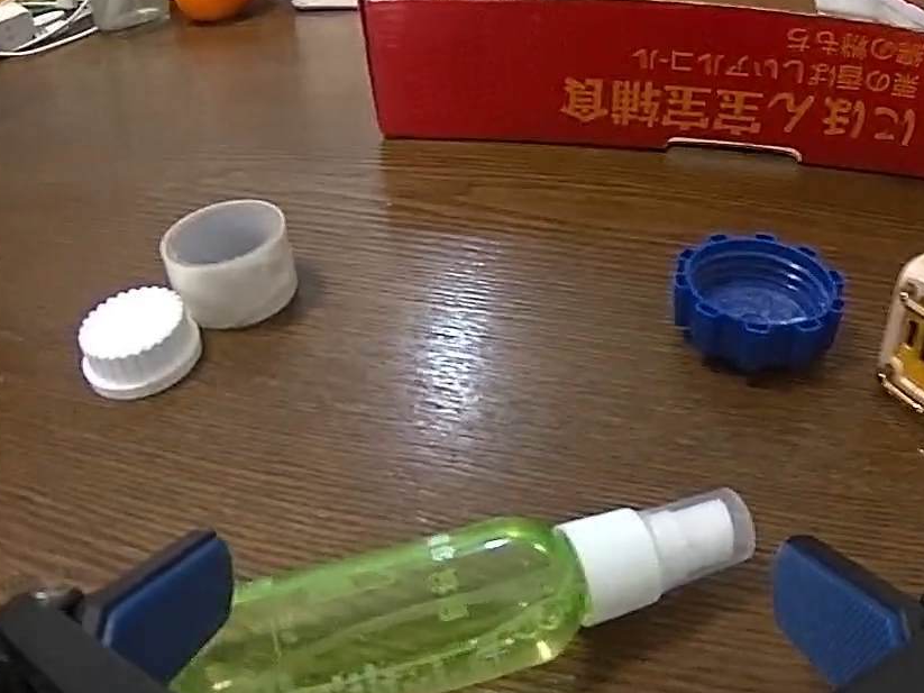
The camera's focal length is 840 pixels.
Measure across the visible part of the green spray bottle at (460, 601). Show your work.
Physical span ≈ 3.1 cm
Edge pixels: (444, 534), (481, 681)
Apparent span = √((481 - 444)² + (681 - 534)²) = 152 px
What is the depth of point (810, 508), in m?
0.204
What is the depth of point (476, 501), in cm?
21.2
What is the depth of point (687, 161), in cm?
35.3
